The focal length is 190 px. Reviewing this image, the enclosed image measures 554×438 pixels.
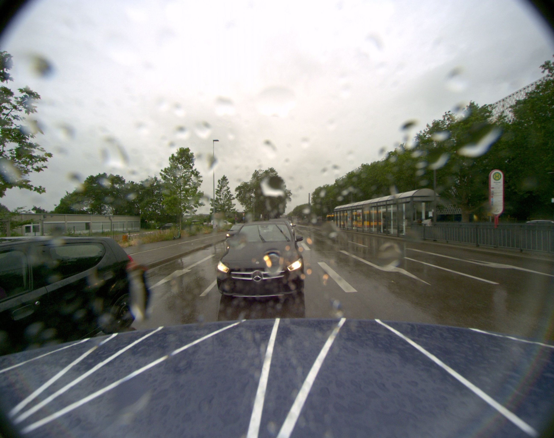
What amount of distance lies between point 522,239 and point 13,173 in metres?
19.0

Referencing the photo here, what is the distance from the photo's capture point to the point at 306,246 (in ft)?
38.9

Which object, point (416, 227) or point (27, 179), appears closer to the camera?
point (27, 179)

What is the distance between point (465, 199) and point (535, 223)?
22302mm

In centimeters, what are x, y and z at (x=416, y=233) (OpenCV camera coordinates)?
(835, 74, 1172)

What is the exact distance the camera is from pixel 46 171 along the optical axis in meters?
8.07

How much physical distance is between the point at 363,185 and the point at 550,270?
5259 cm

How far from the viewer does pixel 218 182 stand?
3043cm

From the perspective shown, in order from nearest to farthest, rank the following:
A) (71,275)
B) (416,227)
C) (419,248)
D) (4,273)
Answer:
1. (4,273)
2. (71,275)
3. (419,248)
4. (416,227)

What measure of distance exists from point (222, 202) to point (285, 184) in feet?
114

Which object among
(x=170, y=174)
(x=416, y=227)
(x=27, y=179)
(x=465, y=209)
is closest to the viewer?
(x=27, y=179)

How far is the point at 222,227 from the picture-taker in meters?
32.9

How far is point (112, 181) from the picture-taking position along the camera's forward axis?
56425 millimetres

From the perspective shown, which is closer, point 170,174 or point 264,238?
point 264,238

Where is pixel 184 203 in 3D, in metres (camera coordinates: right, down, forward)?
(-8.81, -1.66, 18.30)

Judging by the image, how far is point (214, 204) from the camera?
2560 cm

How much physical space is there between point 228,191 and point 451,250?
28389 millimetres

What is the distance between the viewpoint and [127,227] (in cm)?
5053

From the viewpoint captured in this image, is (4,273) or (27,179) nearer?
(4,273)

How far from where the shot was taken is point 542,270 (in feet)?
18.2

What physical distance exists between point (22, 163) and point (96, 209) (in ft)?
224

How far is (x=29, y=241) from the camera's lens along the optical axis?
53.6 feet

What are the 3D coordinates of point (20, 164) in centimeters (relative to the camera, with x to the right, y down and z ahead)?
(-976, -214, 736)
